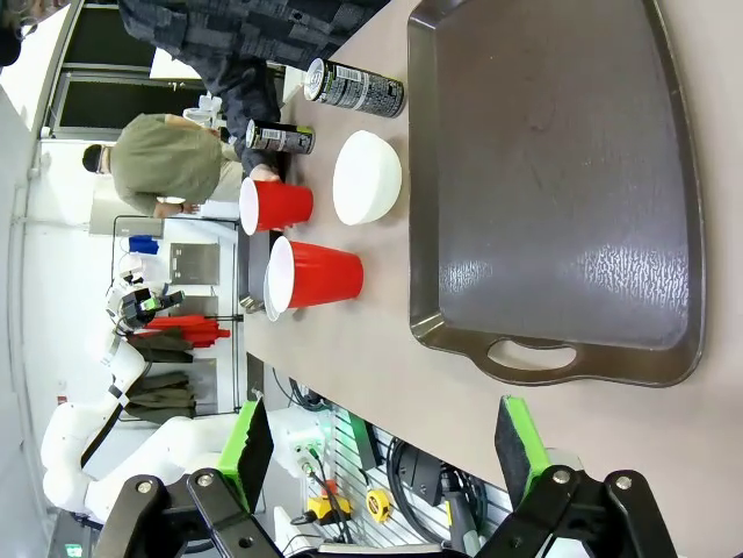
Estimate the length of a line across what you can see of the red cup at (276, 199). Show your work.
Physical span: about 8.0 cm
Endpoints: (276, 181), (276, 228)
Span in pixels = 228 - 181 = 47 px
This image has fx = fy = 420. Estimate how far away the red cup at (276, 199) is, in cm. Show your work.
Distance from the camera = focal length * physical span / span in pixels = 420 * 8.0 / 47 = 71.5 cm
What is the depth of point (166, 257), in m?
3.75
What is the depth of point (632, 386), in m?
0.25
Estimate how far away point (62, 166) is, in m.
3.19
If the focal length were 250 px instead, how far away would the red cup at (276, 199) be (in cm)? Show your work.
Distance from the camera = focal length * physical span / span in pixels = 250 * 8.0 / 47 = 42.6 cm
